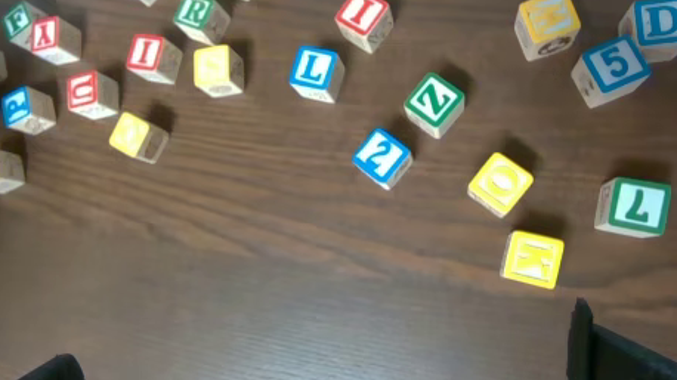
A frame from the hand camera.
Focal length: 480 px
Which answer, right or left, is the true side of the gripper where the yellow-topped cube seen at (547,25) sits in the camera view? right
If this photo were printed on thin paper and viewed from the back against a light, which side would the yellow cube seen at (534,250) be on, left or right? left
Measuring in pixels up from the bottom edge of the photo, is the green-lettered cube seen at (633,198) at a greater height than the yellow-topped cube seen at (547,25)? no
